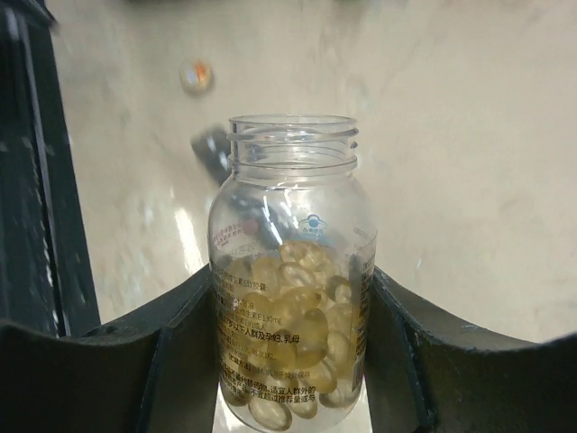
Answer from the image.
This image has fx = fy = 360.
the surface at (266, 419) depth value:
4 in
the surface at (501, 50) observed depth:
17 in
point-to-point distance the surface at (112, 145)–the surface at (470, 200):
16 in
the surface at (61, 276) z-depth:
15 in
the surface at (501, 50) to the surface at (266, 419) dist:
19 in
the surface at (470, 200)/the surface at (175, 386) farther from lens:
The surface at (470, 200)
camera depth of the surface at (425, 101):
16 in
